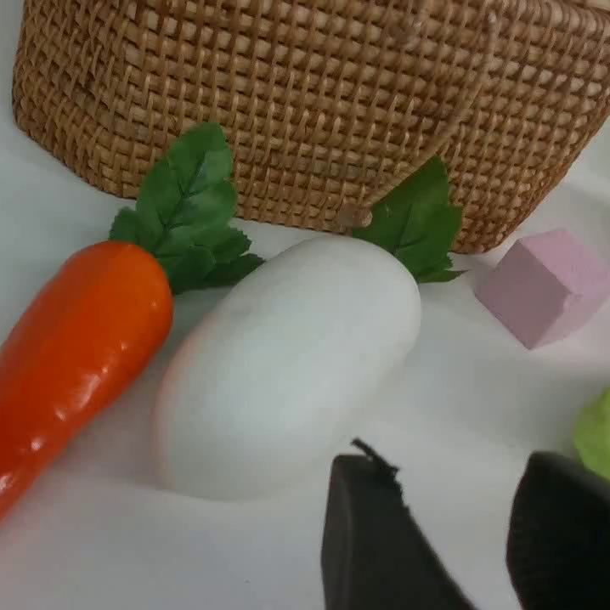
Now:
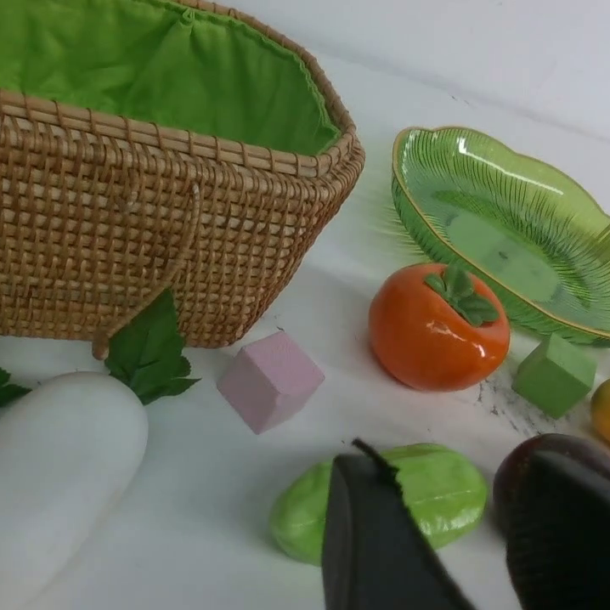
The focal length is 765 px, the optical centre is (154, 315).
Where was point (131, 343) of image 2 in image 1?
[389, 220]
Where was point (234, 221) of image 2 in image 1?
[529, 70]
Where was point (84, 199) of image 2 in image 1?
[353, 29]
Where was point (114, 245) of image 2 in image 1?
[378, 98]
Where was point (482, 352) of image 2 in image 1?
out of view
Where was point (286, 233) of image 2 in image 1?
[590, 91]
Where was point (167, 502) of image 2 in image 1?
[433, 407]
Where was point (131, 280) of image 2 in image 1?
[388, 149]
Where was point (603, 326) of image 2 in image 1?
out of view
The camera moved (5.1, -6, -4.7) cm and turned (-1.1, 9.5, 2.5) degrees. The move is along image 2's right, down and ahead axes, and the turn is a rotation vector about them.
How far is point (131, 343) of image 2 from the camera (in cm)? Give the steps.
Same point in image 1: (389, 220)
Lens distortion: small
Corrected for the turn = (389, 220) rotated by (1.1, -9.5, -2.5) degrees = (252, 202)
Parallax in y = 202 - 343 = -141 px
Pixels from centre = 202 - 315 = -113 px
Depth = (focal length * move down - pixels from centre * move ahead) / parallax = (765 * (-6) - (-113) * (-4.7)) / (-141) = (-4590 - 531.1) / (-141) = -5121.1 / (-141) = 36.3 cm
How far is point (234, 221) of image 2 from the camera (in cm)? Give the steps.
Same point in image 1: (529, 70)
Lens distortion: small
Corrected for the turn = (529, 70) rotated by (1.1, -9.5, -2.5) degrees = (374, 57)
Parallax in y = 57 - 221 = -164 px
Pixels from centre = 57 - 315 = -258 px
Depth = (focal length * move down - pixels from centre * move ahead) / parallax = (765 * (-6) - (-258) * (-4.7)) / (-164) = (-4590 - 1212.6) / (-164) = -5802.6 / (-164) = 35.4 cm
